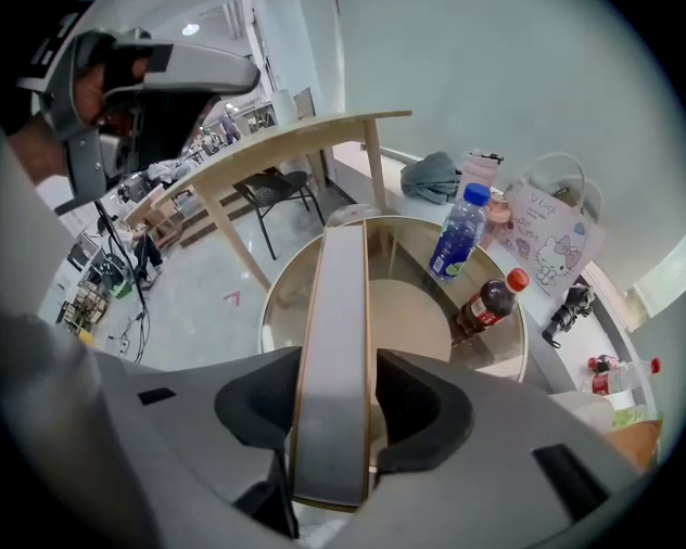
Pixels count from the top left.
Q: Camera-wise, the spot at column 290, row 202 or the spot at column 446, row 330, which is closer?
A: the spot at column 290, row 202 B: the spot at column 446, row 330
A: B
Q: From the viewpoint of this shot, is the spot at column 389, row 178 under 20 inches away?
A: No B: Yes
A: A
Q: Next, the distance between the spot at column 262, row 237 and the spot at column 290, row 202.
A: 36.2 inches B: 19.9 inches
A: B
Q: In this picture, how far from the camera is the spot at column 262, row 237?
A: 51.9 inches B: 25.8 inches
A: A
Q: Estimate the camera's range to the spot at column 353, row 184.
A: 78.4 inches B: 40.8 inches
A: B
Q: From the camera, how far is the spot at column 478, row 234?
A: 19.5 inches B: 8.5 inches C: 29.5 inches D: 12.9 inches
A: B
